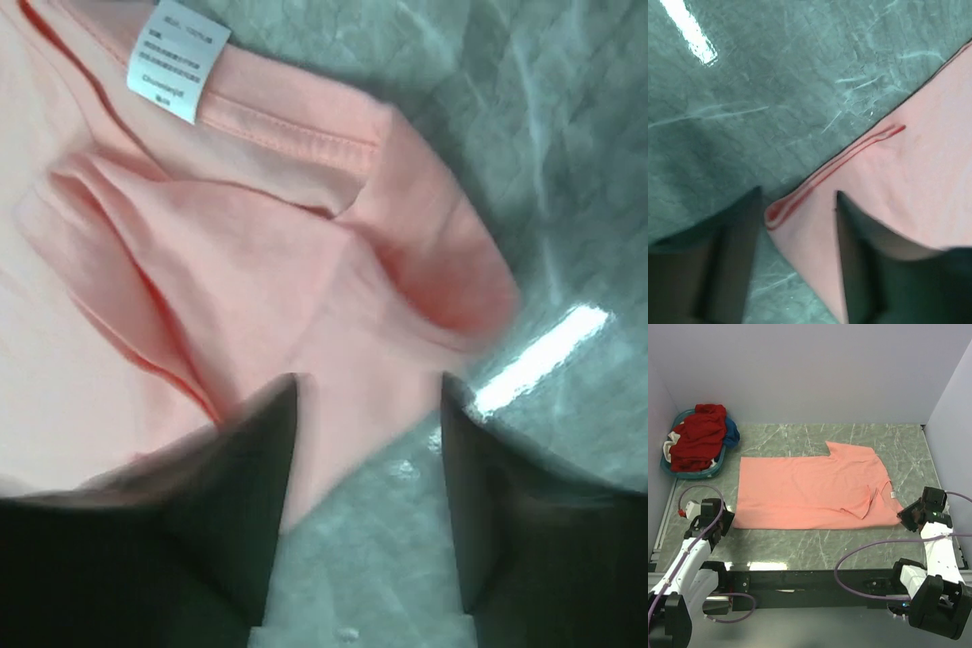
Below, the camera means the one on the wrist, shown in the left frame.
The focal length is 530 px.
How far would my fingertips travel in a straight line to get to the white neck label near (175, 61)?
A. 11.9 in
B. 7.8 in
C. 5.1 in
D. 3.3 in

C. 5.1 in

